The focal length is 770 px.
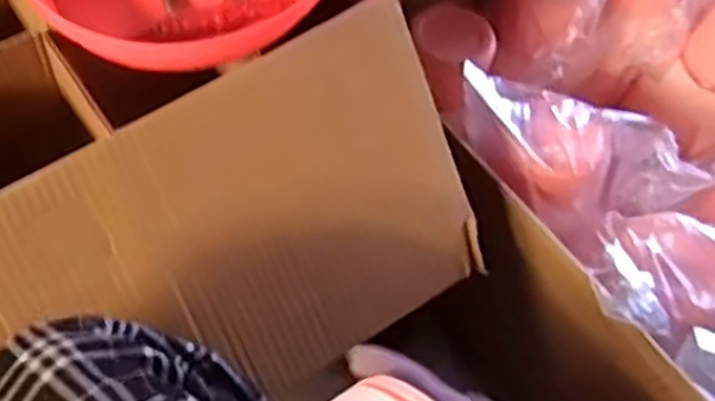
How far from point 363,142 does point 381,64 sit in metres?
0.055

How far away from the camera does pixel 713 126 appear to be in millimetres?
858

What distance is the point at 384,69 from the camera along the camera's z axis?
53.8 centimetres

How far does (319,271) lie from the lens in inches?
21.71

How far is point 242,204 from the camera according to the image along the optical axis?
0.508 meters

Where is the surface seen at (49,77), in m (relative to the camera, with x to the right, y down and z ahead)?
(-0.221, -0.088, 0.518)

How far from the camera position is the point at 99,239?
46.1 cm

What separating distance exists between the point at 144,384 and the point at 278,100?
0.696 feet

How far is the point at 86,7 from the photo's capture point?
503 mm

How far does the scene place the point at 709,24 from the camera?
829mm

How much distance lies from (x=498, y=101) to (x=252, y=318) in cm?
30.4

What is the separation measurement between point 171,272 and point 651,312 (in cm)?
34.8

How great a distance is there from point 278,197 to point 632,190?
343 millimetres

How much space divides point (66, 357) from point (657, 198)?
0.526 meters

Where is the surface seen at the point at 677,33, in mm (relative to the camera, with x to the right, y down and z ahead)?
(311, -172, 848)

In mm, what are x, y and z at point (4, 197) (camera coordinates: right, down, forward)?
(-209, 0, 427)

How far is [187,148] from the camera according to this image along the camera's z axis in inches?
18.90

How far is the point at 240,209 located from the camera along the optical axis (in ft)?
1.670
